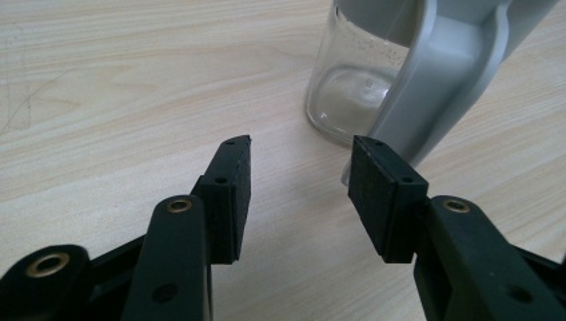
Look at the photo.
Give me the range from the camera to the handle at <441, 86>.

3.4 inches.

How far does the camera sit from point <490, 107>?

7.8 inches.

Please tell me the depth of point <539, 262> as seen from the camera.

2.5 inches.

Can you tell how far point <338, 233> is from the camera?

5.4 inches.

Estimate the camera's range to point <119, 91>.

6.5 inches.

what is distance of point <78, 79> to the camera

6.5 inches.

From this vantage point, how far off is point <466, 48>?

3.3 inches.

How far back from the lens is point <74, 125>?

5.9 inches.

